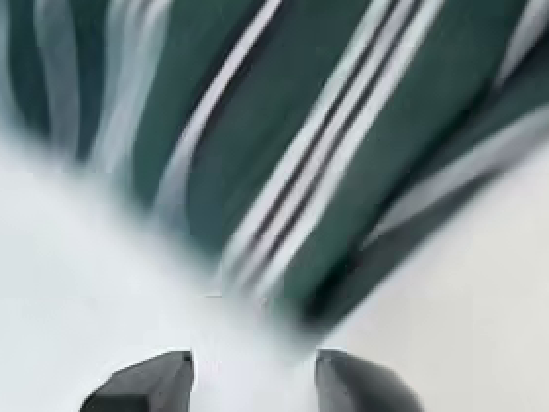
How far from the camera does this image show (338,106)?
116 millimetres

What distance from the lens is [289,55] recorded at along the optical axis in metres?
0.121

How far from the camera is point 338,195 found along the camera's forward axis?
0.112m

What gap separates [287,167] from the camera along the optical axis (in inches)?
4.57

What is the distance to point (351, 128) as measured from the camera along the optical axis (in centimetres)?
11.5

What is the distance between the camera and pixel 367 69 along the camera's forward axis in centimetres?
11.7

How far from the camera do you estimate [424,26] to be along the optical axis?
116 millimetres

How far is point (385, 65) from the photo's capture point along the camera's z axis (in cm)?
11.7
